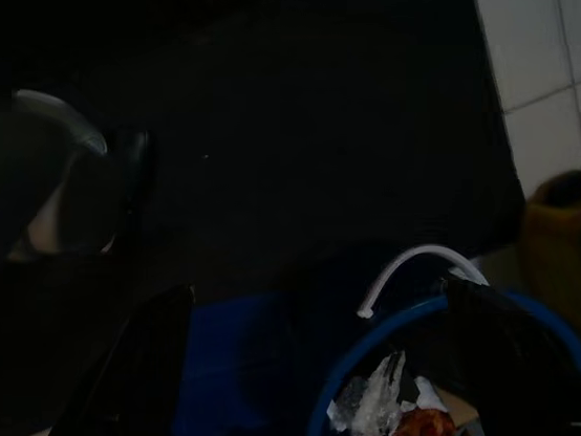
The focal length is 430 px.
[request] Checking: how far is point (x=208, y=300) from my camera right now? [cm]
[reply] roughly 60.3cm
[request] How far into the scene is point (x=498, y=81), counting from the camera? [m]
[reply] roughly 0.597m
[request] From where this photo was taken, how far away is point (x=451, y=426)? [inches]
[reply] roughly 17.6in
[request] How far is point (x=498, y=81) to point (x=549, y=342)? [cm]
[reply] roughly 61.4cm
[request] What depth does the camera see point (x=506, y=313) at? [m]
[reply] roughly 0.083m
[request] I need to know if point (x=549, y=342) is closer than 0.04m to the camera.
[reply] no
